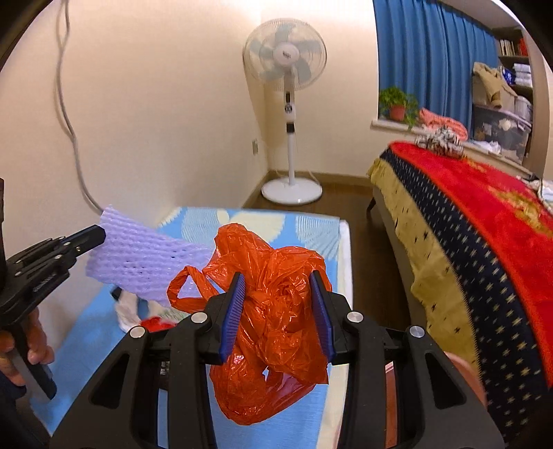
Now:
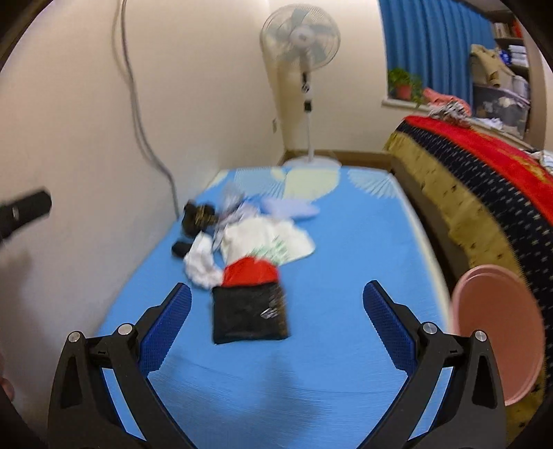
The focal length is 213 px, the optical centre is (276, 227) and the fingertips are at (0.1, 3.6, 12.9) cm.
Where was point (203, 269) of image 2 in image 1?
[126, 320]
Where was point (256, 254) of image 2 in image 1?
[164, 315]
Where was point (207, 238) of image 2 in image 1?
[133, 292]
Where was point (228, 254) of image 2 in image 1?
[152, 307]
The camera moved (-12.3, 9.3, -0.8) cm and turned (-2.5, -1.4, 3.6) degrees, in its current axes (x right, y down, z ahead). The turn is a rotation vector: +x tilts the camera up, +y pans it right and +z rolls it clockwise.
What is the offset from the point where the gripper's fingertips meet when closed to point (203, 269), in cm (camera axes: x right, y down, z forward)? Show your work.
Same point in image 1: (126, 320)
Lens distortion: too large to triangulate
Estimated depth ~ 26.8 cm
Right of the camera ~ -9.7 cm
Down from the camera ~ 5.7 cm
Offset = (right, down, depth) - fingertips = (-9.7, 5.7, 26.8) - (0.1, 3.6, 12.9) = (-9.8, 2.1, 13.9) cm
Between the fingers? no
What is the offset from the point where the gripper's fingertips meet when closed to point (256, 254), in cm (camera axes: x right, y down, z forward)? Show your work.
Same point in image 1: (164, 315)
Lens distortion: too large to triangulate
Estimated depth ~ 28.8 cm
Right of the camera = (x - centre x) * depth / focal length = (256 - 276) * 28.8 / 213 = -2.7 cm
Down from the camera = (y - centre y) * depth / focal length = (254 - 227) * 28.8 / 213 = 3.7 cm
Offset = (right, down, depth) - fingertips = (-2.7, 3.7, 28.8) - (0.1, 3.6, 12.9) = (-2.8, 0.1, 15.9) cm
Between the fingers? no
